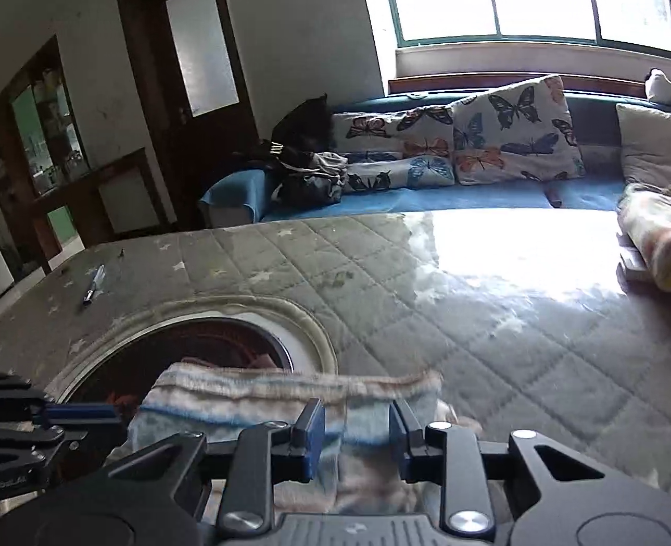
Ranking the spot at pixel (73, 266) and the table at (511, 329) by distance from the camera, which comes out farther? spot at pixel (73, 266)
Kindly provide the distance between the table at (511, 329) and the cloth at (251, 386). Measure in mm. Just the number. 181
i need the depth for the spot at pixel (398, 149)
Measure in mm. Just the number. 1715
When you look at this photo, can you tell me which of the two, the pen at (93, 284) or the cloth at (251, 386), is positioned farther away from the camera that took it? pen
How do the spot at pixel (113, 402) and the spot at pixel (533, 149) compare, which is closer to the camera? spot at pixel (113, 402)
